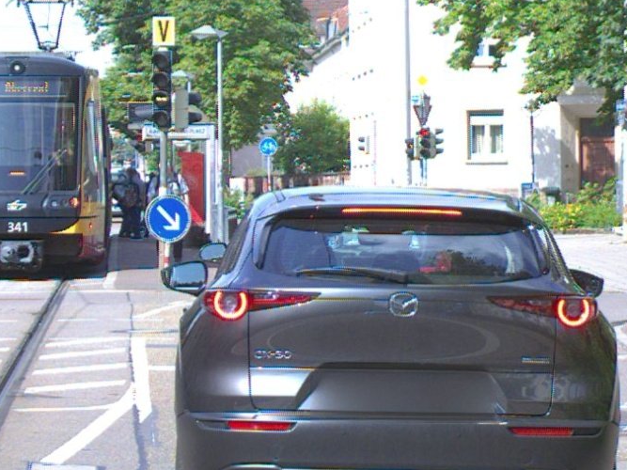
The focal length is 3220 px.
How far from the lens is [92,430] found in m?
19.5

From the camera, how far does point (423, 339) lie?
12.4 meters

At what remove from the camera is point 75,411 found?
2111 centimetres

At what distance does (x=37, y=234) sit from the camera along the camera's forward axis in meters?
50.1

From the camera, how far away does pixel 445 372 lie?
12.4m

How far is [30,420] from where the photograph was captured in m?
20.1

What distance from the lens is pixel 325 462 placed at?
40.5 ft

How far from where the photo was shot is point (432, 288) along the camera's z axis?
1244 cm
